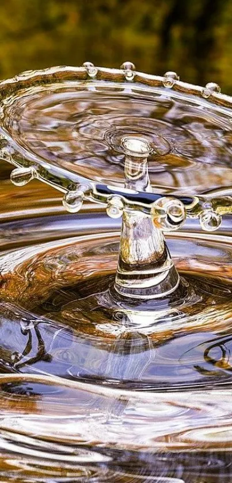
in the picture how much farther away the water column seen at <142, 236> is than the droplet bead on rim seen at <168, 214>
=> 2.7 centimetres
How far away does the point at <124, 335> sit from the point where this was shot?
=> 15.6 centimetres
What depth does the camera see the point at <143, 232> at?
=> 16.3 centimetres
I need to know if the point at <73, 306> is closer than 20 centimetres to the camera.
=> Yes
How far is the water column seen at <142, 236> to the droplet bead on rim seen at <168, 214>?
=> 2.7 centimetres
